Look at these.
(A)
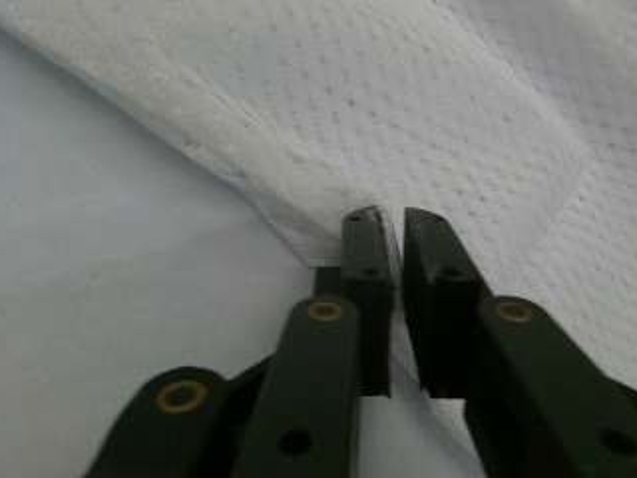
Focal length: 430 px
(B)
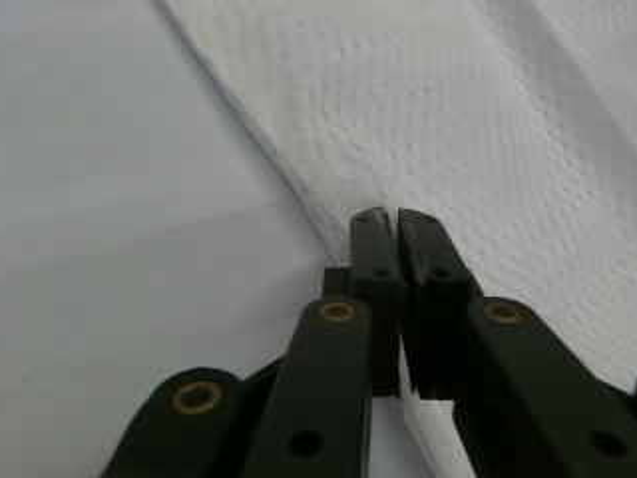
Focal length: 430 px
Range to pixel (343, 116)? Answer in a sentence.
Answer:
Its depth is about 12.4 cm.
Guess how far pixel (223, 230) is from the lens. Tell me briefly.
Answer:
About 11.7 cm.
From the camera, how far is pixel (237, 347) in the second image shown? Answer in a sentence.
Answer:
It's roughly 11.0 cm from the lens.
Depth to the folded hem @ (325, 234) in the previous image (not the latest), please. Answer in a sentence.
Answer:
That's 11.9 cm.
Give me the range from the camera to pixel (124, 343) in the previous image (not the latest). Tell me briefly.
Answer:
11.5 cm, roughly.
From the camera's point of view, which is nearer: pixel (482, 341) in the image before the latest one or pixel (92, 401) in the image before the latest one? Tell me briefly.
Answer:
Pixel (482, 341) in the image before the latest one.
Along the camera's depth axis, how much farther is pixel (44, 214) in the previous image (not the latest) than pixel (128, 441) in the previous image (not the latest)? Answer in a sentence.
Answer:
My estimate is 6.3 cm.
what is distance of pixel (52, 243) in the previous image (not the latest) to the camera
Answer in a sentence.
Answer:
The depth is 11.6 cm.
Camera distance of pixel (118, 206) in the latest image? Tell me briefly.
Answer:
11.1 cm.
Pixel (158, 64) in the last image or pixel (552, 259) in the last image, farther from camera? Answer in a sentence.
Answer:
Pixel (552, 259) in the last image is further.
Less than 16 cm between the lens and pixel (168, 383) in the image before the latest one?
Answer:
yep
